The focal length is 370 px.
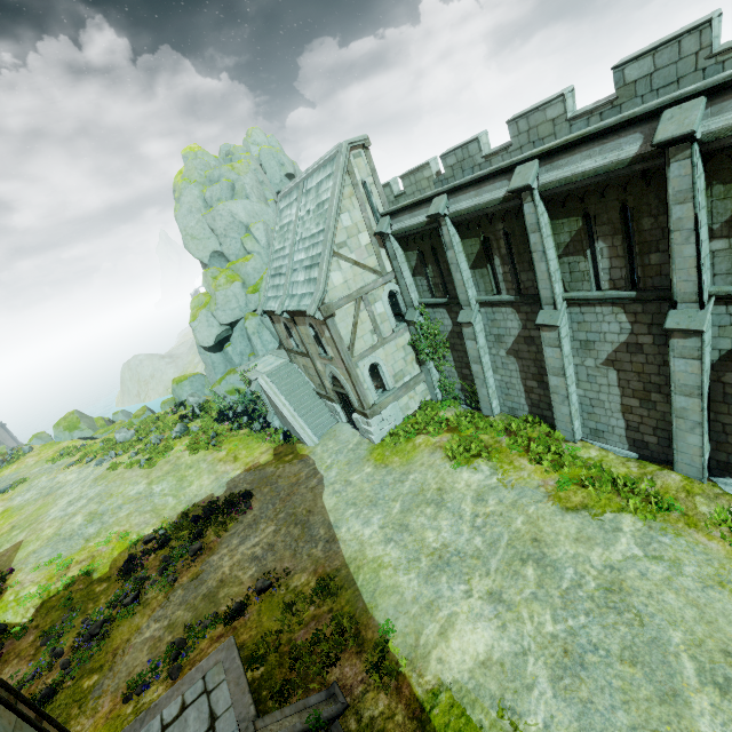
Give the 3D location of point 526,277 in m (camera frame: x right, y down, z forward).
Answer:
(5.71, -3.15, 13.01)

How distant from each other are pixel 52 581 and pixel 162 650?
942 cm

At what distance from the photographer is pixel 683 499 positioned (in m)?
10.4

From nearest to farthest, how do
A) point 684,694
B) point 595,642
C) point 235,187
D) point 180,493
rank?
point 684,694 → point 595,642 → point 180,493 → point 235,187

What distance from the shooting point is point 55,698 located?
1264 cm

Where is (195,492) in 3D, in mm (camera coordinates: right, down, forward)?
(-10264, 7586, 21969)

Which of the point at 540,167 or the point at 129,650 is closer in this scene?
the point at 540,167

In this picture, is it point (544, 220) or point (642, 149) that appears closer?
point (642, 149)

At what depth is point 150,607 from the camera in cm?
1473

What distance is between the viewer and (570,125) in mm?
12734

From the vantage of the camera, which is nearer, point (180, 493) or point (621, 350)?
point (621, 350)

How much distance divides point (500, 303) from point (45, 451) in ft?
154

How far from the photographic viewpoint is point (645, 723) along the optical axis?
6859 millimetres

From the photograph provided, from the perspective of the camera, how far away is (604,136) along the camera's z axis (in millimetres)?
9172

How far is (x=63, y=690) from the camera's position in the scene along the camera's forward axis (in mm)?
12805

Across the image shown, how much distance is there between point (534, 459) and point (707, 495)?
183 inches

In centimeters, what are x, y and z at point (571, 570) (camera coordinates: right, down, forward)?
(545, 542, 972)

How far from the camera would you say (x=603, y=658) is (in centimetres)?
791

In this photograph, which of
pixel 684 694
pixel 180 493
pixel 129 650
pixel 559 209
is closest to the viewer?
pixel 684 694

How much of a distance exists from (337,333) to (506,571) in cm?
1123

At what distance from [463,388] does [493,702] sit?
12400 mm

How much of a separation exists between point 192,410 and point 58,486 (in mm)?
10627

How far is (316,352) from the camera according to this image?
20250 mm
